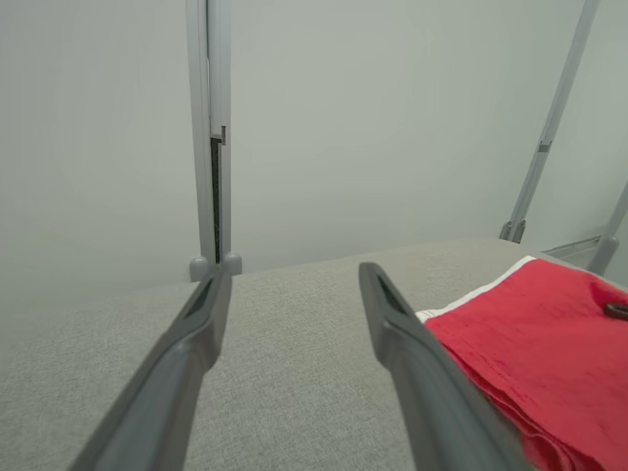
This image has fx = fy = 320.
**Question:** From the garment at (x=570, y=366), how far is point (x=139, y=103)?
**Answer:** About 62.6 centimeters apart.

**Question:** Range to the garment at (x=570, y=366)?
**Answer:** Somewhere near 22.6 centimeters.

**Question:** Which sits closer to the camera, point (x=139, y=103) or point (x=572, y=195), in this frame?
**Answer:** The nearer one is point (x=139, y=103).

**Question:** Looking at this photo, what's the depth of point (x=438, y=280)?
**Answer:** I'd estimate 39.5 centimeters.

